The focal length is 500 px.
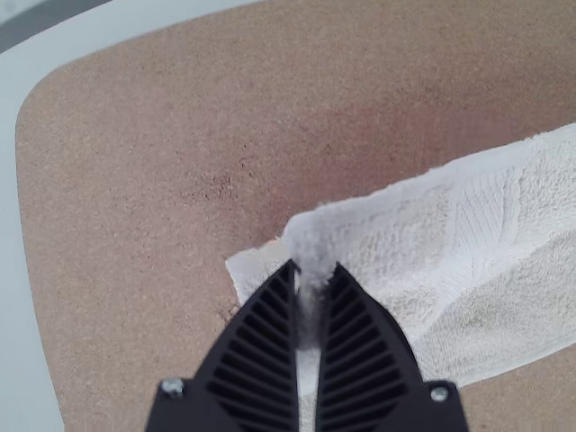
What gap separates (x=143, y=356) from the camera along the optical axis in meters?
0.240

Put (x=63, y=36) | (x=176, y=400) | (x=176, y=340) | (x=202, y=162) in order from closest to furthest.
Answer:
1. (x=176, y=400)
2. (x=176, y=340)
3. (x=202, y=162)
4. (x=63, y=36)

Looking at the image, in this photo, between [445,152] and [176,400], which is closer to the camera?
[176,400]

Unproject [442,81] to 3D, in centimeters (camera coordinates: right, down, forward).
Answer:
(7.9, -8.5, 27.7)

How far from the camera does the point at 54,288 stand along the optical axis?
248 mm

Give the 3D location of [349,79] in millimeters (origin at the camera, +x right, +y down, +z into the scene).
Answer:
(23, -83, 275)

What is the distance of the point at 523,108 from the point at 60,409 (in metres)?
0.332

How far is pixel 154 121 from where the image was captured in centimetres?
26.8

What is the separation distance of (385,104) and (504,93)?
7.9 centimetres

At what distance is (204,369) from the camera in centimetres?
8.7

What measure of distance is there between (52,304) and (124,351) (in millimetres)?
54

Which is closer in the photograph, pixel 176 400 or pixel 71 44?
pixel 176 400

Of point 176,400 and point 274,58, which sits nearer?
point 176,400

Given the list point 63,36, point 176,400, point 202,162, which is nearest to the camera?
point 176,400

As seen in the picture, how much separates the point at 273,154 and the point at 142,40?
0.120 metres

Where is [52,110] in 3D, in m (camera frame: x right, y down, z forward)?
(-0.166, -0.074, 0.271)

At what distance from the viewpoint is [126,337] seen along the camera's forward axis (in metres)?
0.242

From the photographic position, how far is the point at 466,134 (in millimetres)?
270

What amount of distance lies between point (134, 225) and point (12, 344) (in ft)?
0.374

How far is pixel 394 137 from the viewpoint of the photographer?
268 mm

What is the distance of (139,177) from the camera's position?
10.28 inches

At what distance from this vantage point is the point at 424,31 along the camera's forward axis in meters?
0.285

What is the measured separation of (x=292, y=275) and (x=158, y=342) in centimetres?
14.7
